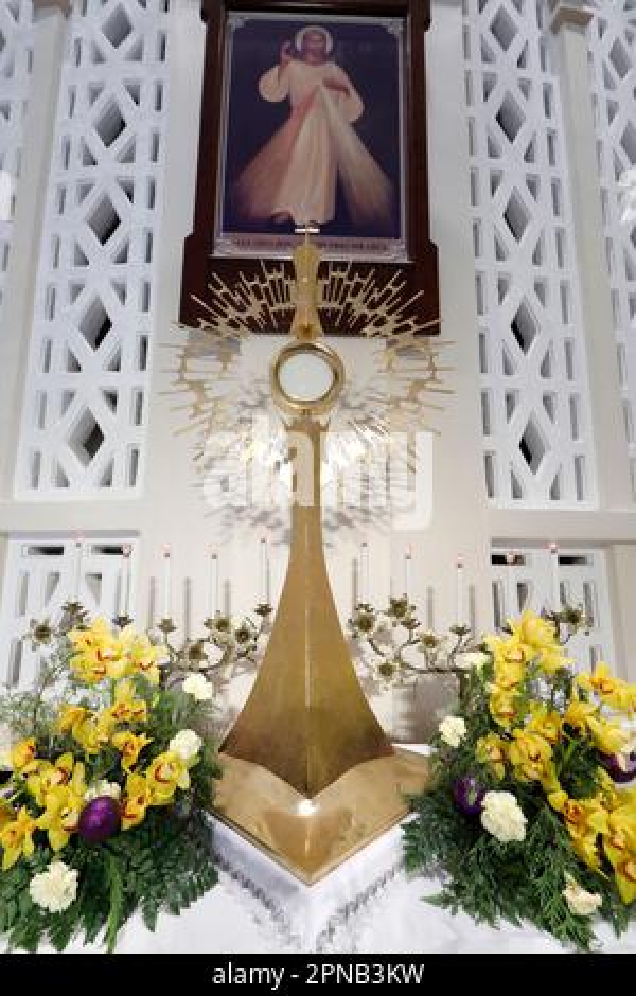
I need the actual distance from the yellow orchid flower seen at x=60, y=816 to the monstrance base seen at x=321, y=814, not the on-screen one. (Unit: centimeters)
About 36.8 cm apart.
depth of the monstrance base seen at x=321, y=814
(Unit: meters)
1.115 m.
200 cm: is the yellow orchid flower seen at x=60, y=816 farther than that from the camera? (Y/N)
N
